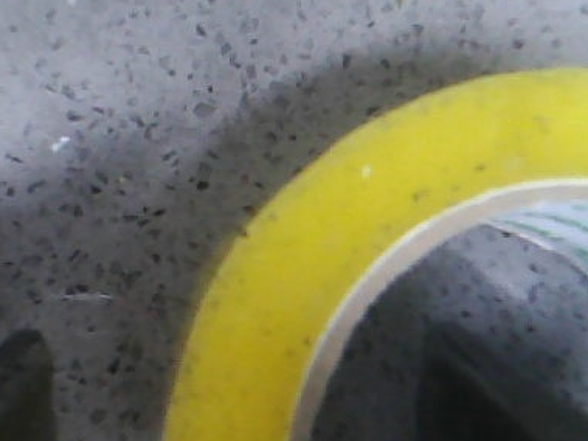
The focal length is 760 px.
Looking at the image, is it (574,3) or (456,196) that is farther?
(574,3)

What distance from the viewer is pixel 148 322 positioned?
0.140 m

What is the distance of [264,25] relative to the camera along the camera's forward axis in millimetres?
147

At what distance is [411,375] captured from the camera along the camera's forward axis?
0.147 metres

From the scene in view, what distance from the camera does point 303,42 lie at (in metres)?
0.148

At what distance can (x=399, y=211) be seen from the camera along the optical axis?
0.100 m

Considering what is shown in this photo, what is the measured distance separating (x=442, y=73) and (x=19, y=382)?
0.099 m

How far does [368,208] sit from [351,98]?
2.14 inches

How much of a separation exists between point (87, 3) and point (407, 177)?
3.02 inches

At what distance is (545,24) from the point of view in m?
0.157

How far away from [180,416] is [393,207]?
0.038 metres

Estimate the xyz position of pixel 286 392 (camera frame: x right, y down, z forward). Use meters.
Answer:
(-0.001, 0.021, 0.096)

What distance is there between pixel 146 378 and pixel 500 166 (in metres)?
0.074

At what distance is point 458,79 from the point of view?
0.153m

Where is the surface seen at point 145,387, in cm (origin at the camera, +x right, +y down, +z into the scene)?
(-2.7, 3.0, 13.9)

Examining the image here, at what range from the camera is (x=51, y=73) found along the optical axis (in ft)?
0.460

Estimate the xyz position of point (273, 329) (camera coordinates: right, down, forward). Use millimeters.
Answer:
(-3, 14, 96)

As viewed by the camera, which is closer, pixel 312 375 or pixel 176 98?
pixel 312 375

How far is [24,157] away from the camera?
0.453 feet

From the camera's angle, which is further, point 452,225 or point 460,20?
point 460,20
